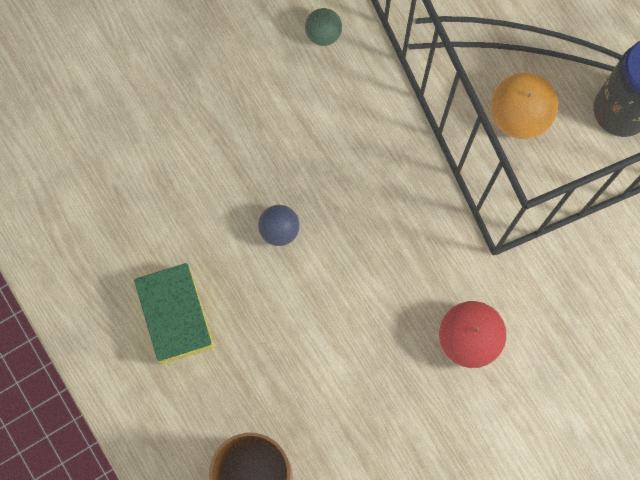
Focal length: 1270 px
The ball at 278,225 — how wide is it in reality? A rough figure will do.
About 4 cm.
check: width of the sponge at 173,313 < 9 cm? True or false?
True.
What's the biggest dimension of the sponge at 173,313? A rough figure will do.
About 9 cm.
How far does the camera sit from the ball at 278,225? A rough figure will do.
About 128 cm.
What's the 3D distance the sponge at 173,313 to the ball at 278,225? A rough figure will do.
About 14 cm.
Estimate the camera's range to the sponge at 173,313. A rough figure will do.
About 127 cm.
